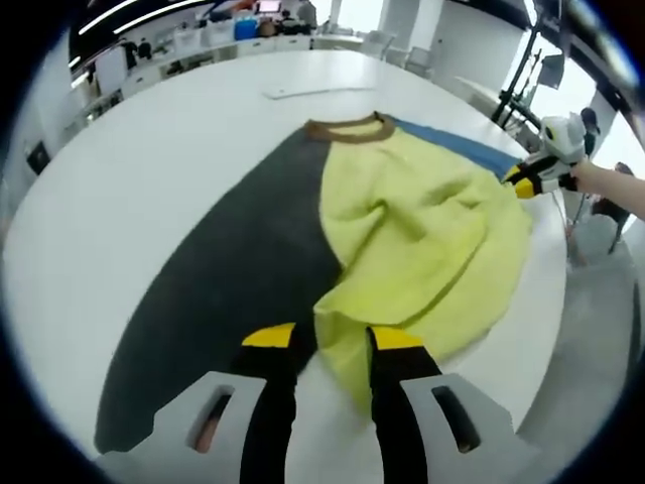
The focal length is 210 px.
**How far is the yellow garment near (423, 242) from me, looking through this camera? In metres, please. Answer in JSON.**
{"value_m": 0.171}

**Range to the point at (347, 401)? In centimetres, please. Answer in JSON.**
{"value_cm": 10.3}

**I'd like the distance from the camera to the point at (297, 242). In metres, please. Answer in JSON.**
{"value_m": 0.157}

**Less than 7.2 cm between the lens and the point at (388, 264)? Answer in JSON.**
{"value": false}

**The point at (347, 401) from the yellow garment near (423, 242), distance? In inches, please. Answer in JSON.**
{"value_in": 5.4}

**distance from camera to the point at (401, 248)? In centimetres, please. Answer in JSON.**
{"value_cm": 16.9}

